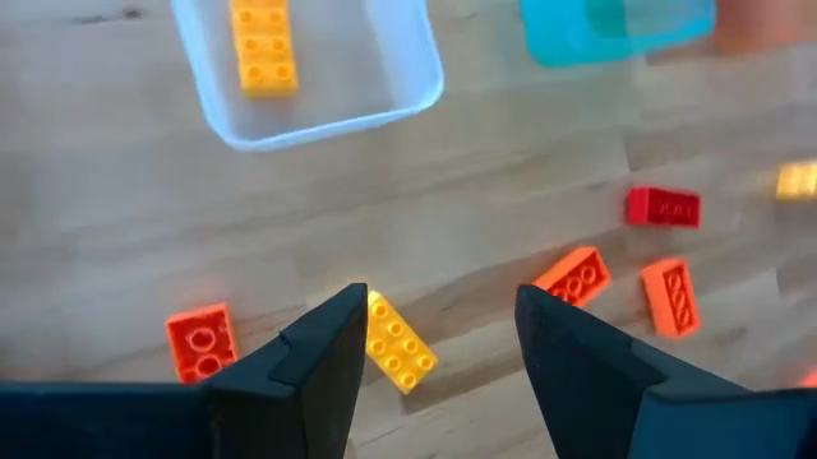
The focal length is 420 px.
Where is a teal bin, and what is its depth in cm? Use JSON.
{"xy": [580, 31], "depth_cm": 27.8}
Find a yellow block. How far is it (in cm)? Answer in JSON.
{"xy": [268, 72], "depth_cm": 24.5}
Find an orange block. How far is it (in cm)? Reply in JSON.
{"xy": [575, 281], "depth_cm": 32.5}
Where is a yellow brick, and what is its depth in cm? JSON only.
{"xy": [398, 351], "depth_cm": 27.4}
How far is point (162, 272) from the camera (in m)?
0.246
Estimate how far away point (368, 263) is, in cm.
28.9
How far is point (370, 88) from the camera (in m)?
0.288
